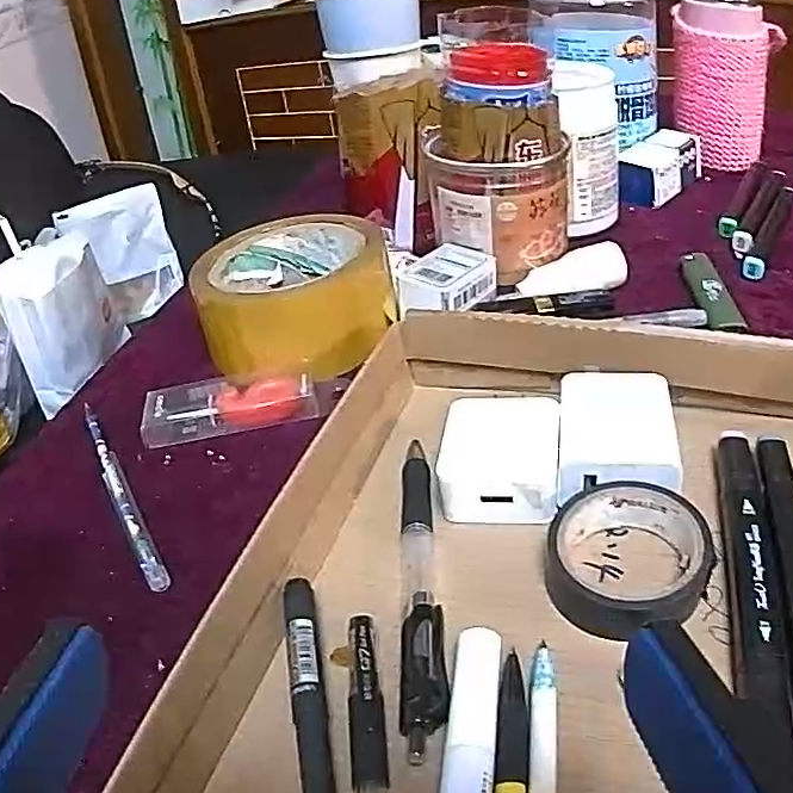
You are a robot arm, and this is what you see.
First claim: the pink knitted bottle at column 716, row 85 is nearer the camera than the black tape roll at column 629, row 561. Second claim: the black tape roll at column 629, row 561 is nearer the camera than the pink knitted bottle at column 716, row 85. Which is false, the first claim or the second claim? The first claim
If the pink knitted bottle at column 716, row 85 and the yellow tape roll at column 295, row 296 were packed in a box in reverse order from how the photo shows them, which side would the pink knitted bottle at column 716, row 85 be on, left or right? Left
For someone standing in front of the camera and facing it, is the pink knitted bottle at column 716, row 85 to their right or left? Left
